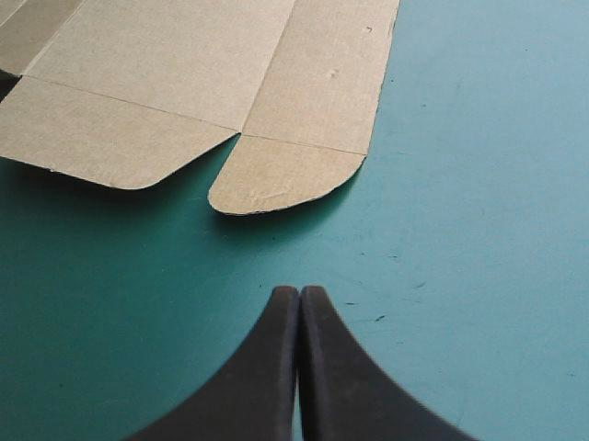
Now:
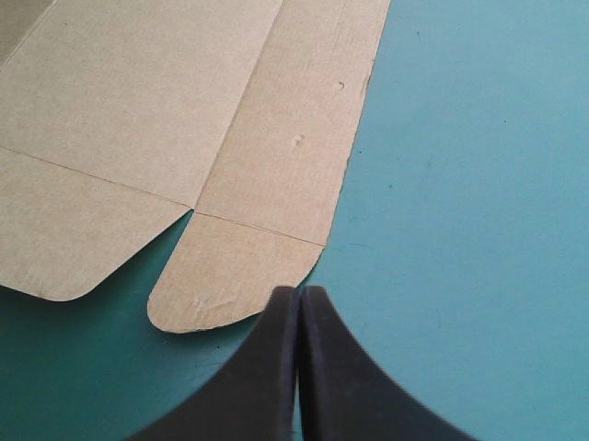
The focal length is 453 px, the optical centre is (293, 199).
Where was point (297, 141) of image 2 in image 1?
[332, 75]
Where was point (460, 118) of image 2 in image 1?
[483, 50]
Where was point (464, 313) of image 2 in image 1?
[504, 203]
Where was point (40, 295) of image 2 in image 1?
[111, 184]
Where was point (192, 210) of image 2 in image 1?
[240, 133]
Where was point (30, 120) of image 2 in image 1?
[90, 65]
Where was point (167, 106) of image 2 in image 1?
[211, 52]
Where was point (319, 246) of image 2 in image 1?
[361, 155]
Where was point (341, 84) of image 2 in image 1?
[369, 29]
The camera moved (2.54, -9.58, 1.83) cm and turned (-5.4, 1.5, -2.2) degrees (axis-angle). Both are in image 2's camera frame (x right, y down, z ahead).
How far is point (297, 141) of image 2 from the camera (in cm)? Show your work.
Same point in image 1: (332, 75)
Lens distortion: small
With the camera's turn undone = (332, 75) rotated by (5.4, -1.5, 2.2) degrees = (327, 30)
Shift in y = 30 - 141 = -111 px
Pixels from centre = 30 - 199 = -169 px
Depth = (focal length · move down - pixels from centre · move ahead) / shift = (453 · (-9.58) - (-169) · 1.83) / (-111) = (-4339.74 - (-309.27)) / (-111) = -4030.47 / (-111) = 36.3 cm
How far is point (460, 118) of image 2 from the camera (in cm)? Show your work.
Same point in image 1: (483, 50)
Lens distortion: small
With the camera's turn undone = (483, 50) rotated by (5.4, -1.5, 2.2) degrees = (482, 10)
Shift in y = 10 - 118 = -108 px
Pixels from centre = 10 - 199 = -189 px
Depth = (focal length · move down - pixels from centre · move ahead) / shift = (453 · (-9.58) - (-189) · 1.83) / (-108) = (-4339.74 - (-345.87)) / (-108) = -3993.87 / (-108) = 37.0 cm
